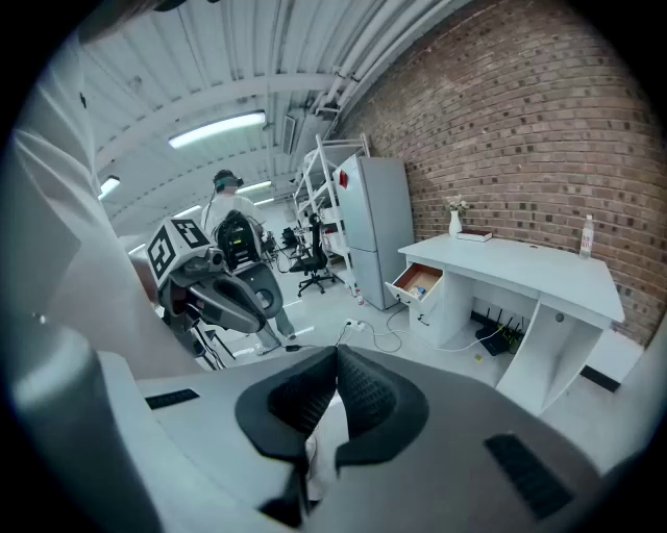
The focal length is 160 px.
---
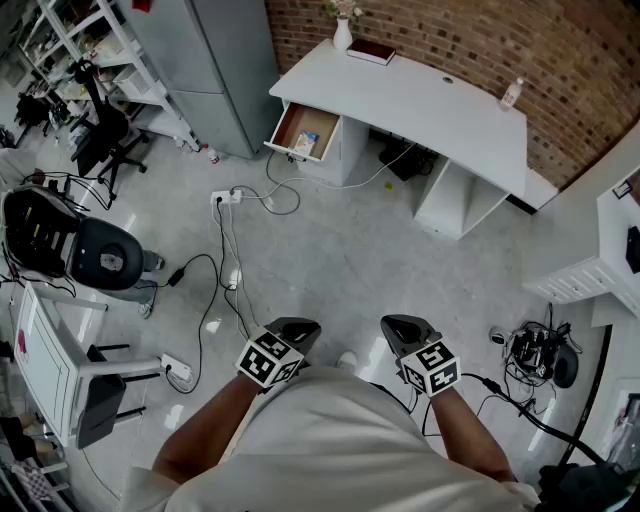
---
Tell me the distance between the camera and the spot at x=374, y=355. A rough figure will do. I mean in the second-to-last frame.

It's about 0.1 m away.

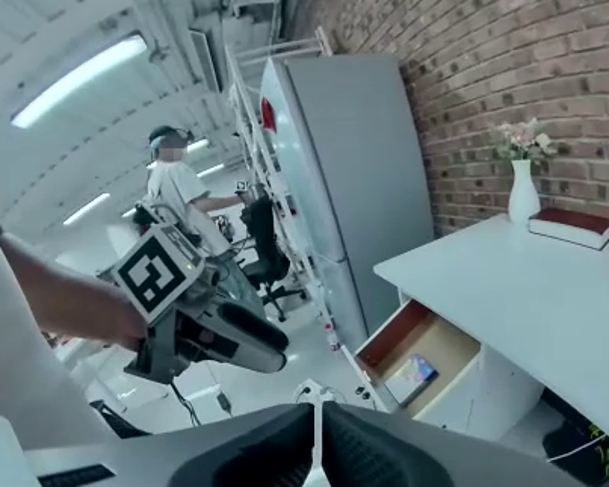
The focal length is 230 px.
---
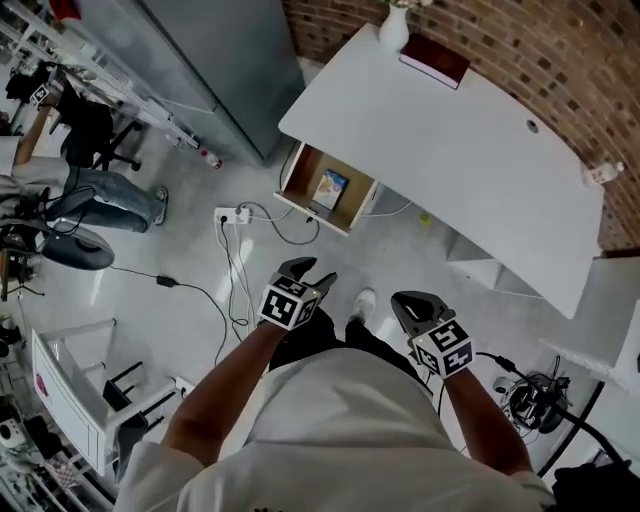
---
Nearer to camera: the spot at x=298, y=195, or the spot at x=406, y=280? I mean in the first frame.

The spot at x=406, y=280 is in front.

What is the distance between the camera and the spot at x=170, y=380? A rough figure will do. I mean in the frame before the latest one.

Roughly 0.2 m from the viewpoint.

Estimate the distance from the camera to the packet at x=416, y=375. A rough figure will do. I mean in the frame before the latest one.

Approximately 0.5 m.

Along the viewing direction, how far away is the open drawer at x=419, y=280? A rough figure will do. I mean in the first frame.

Roughly 1.1 m.

